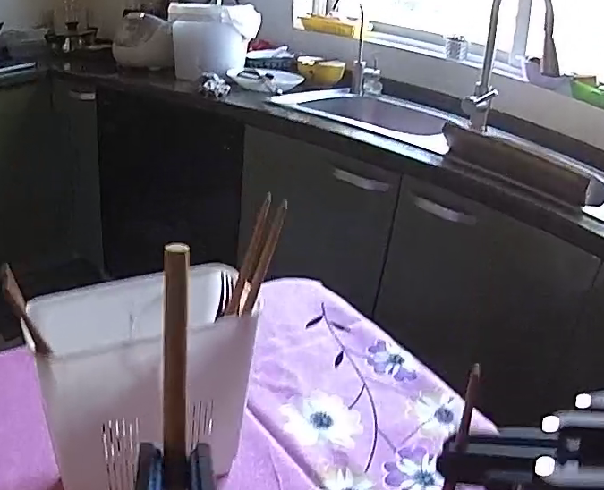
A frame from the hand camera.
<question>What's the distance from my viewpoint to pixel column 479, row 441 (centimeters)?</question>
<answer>approx. 22.0 cm</answer>
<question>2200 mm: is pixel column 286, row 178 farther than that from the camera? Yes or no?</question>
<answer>no</answer>
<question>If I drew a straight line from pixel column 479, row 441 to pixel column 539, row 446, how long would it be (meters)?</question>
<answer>approx. 0.028 m</answer>
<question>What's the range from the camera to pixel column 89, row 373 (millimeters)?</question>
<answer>approx. 286 mm</answer>
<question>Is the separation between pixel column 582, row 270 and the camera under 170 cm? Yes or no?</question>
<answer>yes</answer>
